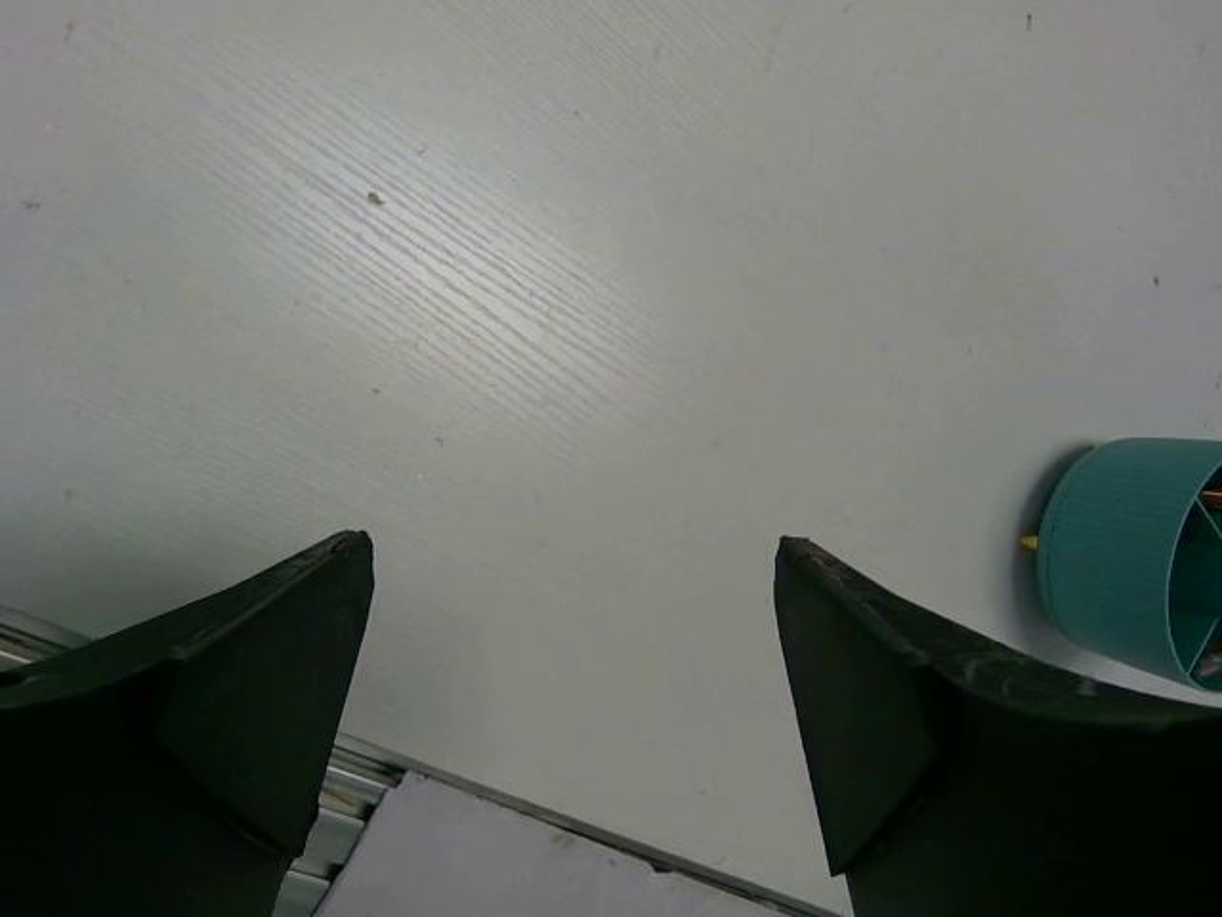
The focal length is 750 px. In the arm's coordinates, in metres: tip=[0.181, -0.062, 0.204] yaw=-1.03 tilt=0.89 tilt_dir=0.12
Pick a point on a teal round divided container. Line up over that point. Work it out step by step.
Teal round divided container: at (1131, 535)
Spot straight below the gripper: (387, 468)
Offset right in the image ≈ 0.395 m
Offset up in the image ≈ -0.049 m
Image right, in the arm's axes = (cos(yaw), sin(yaw)) = (cos(-1.03), sin(-1.03)) = (0.515, -0.857)
Image up, in the arm's axes = (-sin(yaw), cos(yaw)) = (0.857, 0.515)
Move = offset right × image right + offset up × image up = 0.395 × (0.515, -0.857) + (-0.049) × (0.857, 0.515) = (0.161, -0.364) m
New position = tip + move = (0.181, -0.062) + (0.161, -0.364) = (0.342, -0.426) m
Distance to move = √(0.161² + (-0.364)²) = 0.398 m
Already lined up (within 0.02 m)? 0.398 ≥ 0.02, so no
